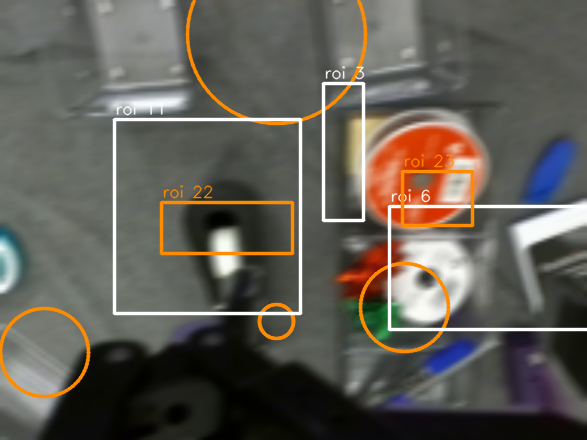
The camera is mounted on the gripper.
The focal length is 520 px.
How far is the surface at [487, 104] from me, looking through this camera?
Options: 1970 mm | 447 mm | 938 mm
447 mm
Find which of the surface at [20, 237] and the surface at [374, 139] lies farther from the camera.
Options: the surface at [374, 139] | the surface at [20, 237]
the surface at [20, 237]
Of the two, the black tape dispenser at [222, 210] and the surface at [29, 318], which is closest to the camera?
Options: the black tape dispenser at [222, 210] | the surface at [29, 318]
the black tape dispenser at [222, 210]
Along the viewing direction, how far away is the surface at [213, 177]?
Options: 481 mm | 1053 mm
481 mm
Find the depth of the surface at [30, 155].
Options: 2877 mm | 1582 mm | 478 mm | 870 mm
478 mm
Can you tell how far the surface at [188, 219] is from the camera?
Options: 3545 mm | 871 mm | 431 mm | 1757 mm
431 mm
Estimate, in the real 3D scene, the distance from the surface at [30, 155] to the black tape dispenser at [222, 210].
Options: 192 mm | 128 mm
192 mm
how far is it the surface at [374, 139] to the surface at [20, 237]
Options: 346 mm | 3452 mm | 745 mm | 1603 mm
346 mm
